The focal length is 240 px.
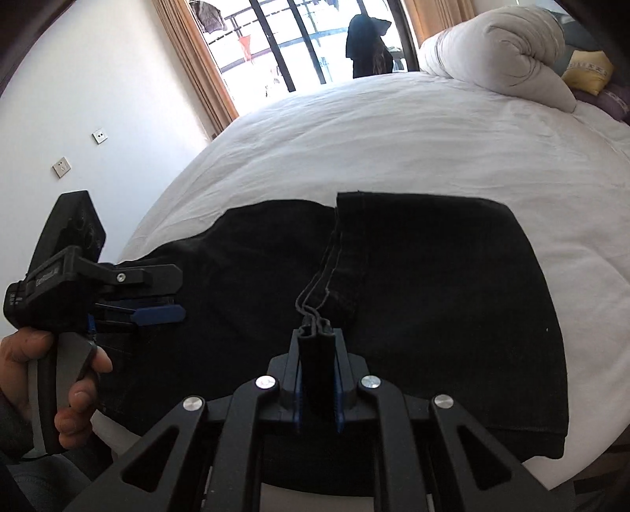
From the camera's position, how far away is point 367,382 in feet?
0.241

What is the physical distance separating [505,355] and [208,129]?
8.648 feet

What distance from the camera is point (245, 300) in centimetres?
18.4

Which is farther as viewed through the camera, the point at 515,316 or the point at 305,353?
the point at 515,316

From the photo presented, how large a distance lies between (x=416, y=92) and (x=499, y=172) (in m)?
0.566

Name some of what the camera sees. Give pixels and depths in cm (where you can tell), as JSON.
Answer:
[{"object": "balcony door", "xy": [299, 43]}, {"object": "rolled white duvet", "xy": [500, 51]}, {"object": "yellow pillow", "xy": [589, 71]}, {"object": "white bed", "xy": [394, 138], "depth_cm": 33.5}]

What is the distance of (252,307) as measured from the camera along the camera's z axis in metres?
0.179

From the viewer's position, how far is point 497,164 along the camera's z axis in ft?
0.757

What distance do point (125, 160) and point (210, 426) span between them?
63.58 inches

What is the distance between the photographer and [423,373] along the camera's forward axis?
115 mm

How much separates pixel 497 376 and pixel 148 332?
286 mm

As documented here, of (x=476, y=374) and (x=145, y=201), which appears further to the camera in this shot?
(x=145, y=201)

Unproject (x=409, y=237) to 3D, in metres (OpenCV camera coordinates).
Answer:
(0.071, -0.026, 0.171)

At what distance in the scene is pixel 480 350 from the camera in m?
0.112

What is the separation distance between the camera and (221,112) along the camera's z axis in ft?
6.376

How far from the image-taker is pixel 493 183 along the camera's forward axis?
0.207 m

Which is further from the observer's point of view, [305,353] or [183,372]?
[183,372]

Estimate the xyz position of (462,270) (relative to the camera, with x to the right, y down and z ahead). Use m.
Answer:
(0.103, -0.001, 0.148)
